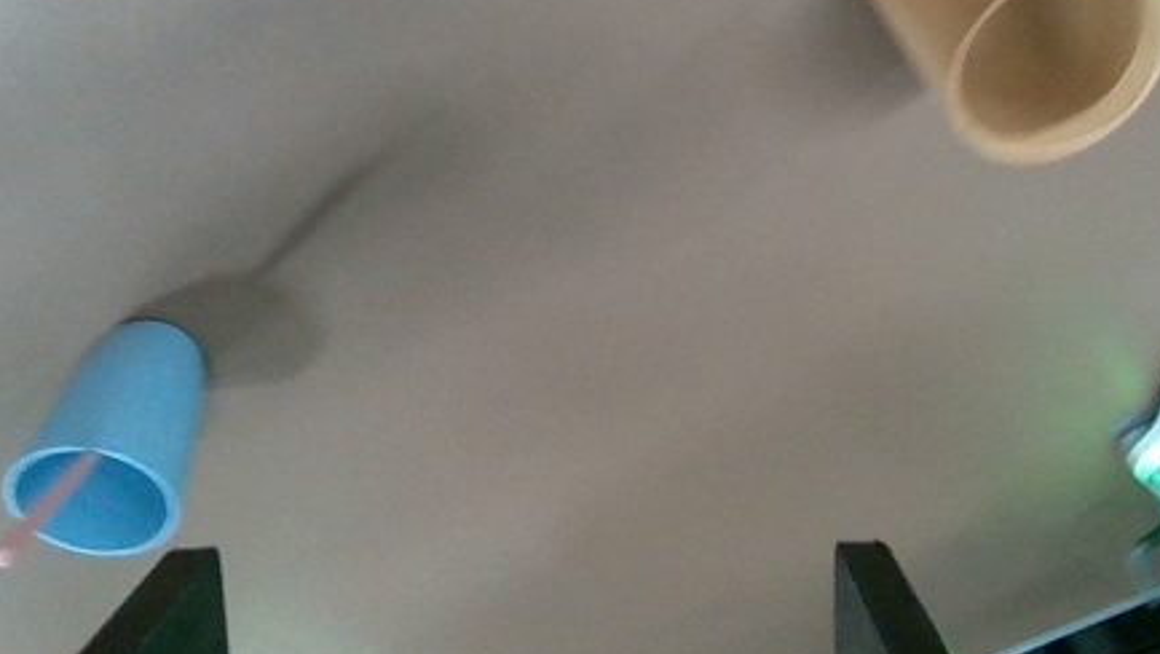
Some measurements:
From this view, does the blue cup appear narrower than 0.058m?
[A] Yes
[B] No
[B] No
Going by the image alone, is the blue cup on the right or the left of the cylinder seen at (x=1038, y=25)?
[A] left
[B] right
[A] left
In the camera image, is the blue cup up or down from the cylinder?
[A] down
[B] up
[A] down
